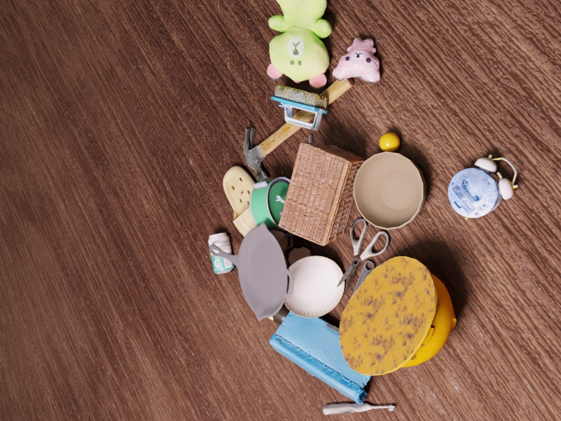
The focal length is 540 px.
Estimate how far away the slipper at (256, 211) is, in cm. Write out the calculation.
Opposite edges: (284, 176), (284, 249)
Actual size parallel to the image plane ≈ 17.7 cm
Size in the image = 249 - 176 = 73 px
Distance = focal length * actual size / size in the image = 540 * 17.7 / 73 = 130.9 cm
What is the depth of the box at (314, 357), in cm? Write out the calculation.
Opposite edges: (280, 322), (369, 380)
Actual size parallel to the image plane ≈ 23.4 cm
Size in the image = sqrt((369 - 280)^2 + (380 - 322)^2) = 106 px
Distance = focal length * actual size / size in the image = 540 * 23.4 / 106 = 119.2 cm
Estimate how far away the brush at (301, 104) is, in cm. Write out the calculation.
Opposite edges: (271, 98), (327, 113)
Actual size parallel to the image plane ≈ 12.5 cm
Size in the image = sqrt((327 - 271)^2 + (113 - 98)^2) = 58 px
Distance = focal length * actual size / size in the image = 540 * 12.5 / 58 = 116.4 cm
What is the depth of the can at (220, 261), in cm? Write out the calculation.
Opposite edges: (217, 233), (224, 273)
Actual size parallel to the image plane ≈ 10.5 cm
Size in the image = sqrt((224 - 217)^2 + (273 - 233)^2) = 41 px
Distance = focal length * actual size / size in the image = 540 * 10.5 / 41 = 138.3 cm
